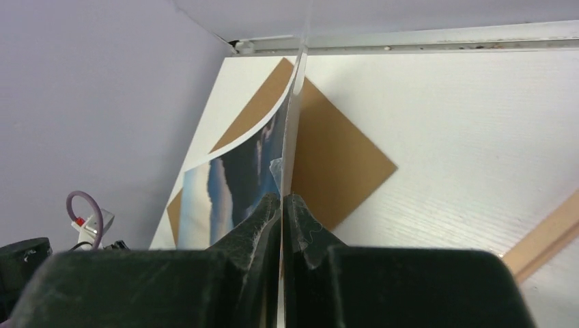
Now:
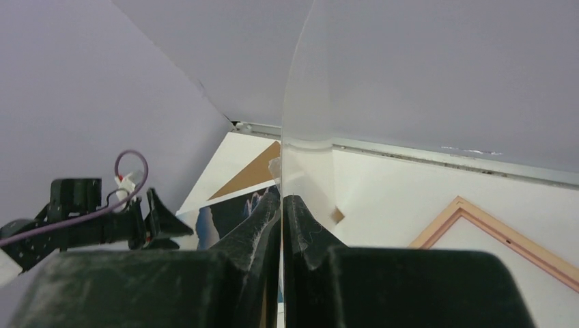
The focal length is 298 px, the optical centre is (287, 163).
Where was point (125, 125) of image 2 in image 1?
[73, 72]
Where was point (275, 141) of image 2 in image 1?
[283, 58]
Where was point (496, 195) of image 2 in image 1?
out of view
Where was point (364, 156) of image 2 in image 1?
[428, 56]
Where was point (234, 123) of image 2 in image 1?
[233, 43]
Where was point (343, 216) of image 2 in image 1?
[395, 168]
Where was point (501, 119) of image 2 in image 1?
out of view
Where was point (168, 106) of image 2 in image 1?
[128, 35]
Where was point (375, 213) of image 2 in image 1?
[455, 158]
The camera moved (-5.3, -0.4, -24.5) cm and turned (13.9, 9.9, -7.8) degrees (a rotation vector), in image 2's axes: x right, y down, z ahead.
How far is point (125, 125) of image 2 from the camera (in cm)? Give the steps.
In image 1: (73, 72)
Lens distortion: small
Corrected for the turn = (73, 72) rotated by (-13.9, -9.9, 7.8) degrees = (12, 105)
Parallax in x = 12 - 125 = -113 px
Pixels from centre = 12 - 287 = -275 px
Depth = (focal length * move right - pixels from centre * move ahead) / parallax = (298 * (-5.3) - (-275) * (-24.5)) / (-113) = (-1579.4 - 6737.5) / (-113) = -8316.9 / (-113) = 73.6 cm
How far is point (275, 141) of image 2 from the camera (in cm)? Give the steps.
In image 1: (283, 58)
Lens distortion: small
Corrected for the turn = (283, 58) rotated by (-13.9, -9.9, 7.8) degrees = (241, 130)
Parallax in x = 241 - 275 = -34 px
Pixels from centre = 241 - 287 = -46 px
Depth = (focal length * move right - pixels from centre * move ahead) / parallax = (298 * (-5.3) - (-46) * (-24.5)) / (-34) = (-1579.4 - 1127) / (-34) = -2706.4 / (-34) = 79.6 cm
